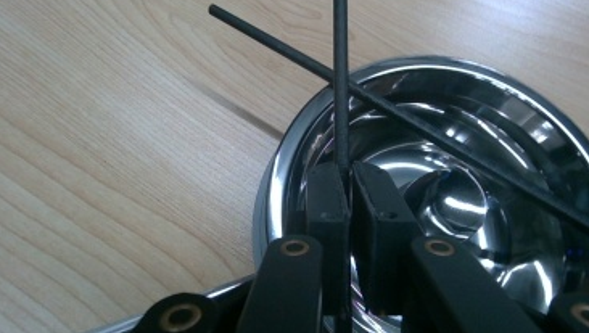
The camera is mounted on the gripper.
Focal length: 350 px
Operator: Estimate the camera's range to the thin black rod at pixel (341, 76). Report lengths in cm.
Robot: 10.9 cm.
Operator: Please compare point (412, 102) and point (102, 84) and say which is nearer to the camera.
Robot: Point (412, 102).
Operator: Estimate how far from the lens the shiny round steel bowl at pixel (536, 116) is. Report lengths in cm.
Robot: 14.2 cm.
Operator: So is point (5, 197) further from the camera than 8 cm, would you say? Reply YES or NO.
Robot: YES.
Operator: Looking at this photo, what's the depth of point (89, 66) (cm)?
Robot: 20.1 cm.
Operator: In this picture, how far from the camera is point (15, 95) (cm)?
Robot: 19.4 cm.
